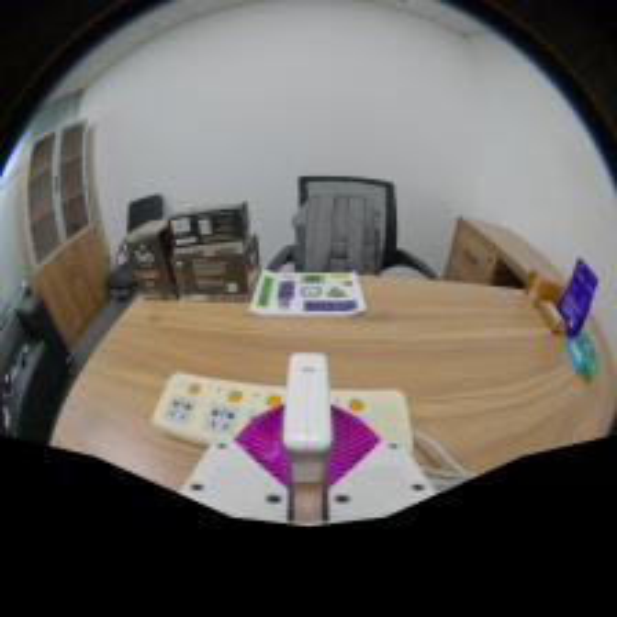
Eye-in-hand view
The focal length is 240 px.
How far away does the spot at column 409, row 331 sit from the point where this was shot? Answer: It's 35.5cm away.
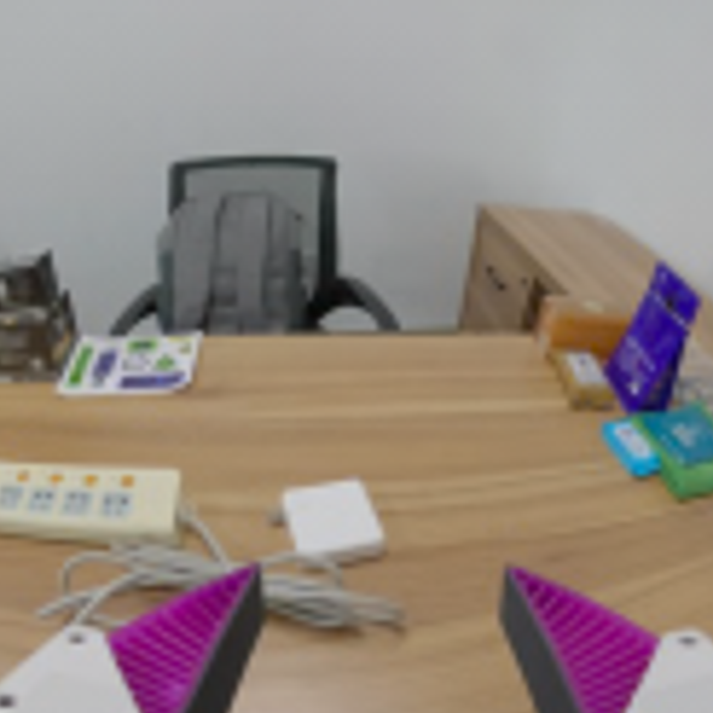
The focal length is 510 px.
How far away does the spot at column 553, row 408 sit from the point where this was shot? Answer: It's 62.5cm away.
